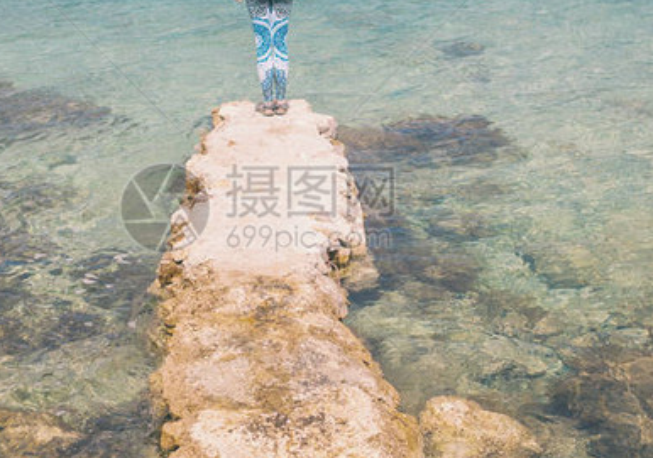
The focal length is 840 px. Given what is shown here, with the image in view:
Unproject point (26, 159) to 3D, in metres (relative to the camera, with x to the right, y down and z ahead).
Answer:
(-4.26, -0.98, 11.51)

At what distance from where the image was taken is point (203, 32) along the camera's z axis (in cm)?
1830

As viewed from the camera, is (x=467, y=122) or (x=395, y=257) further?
(x=467, y=122)

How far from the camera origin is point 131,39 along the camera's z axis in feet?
57.7

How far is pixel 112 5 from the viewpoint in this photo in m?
20.3

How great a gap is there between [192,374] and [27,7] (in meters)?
16.5

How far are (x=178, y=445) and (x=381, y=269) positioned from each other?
3.95m

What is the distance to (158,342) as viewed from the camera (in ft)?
24.4

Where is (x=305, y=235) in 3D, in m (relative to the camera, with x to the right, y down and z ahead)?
(-0.21, 0.06, 8.09)

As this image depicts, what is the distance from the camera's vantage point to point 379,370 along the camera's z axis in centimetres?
700

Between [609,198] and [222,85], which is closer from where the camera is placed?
[609,198]

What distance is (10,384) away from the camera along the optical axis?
6932 millimetres

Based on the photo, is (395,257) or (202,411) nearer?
(202,411)

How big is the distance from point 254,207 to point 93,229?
2.40 metres

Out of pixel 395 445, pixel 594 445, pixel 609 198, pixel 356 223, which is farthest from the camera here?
pixel 609 198

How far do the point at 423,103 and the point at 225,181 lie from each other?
619 cm

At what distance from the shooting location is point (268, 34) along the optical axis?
9.85 meters

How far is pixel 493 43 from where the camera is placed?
58.3ft

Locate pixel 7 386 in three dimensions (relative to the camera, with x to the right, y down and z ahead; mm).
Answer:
(-2700, 1331, 6911)

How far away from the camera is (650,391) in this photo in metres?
7.29

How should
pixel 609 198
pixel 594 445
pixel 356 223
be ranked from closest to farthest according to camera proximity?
pixel 594 445
pixel 356 223
pixel 609 198

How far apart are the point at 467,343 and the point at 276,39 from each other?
4.34m

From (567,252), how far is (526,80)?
674 cm
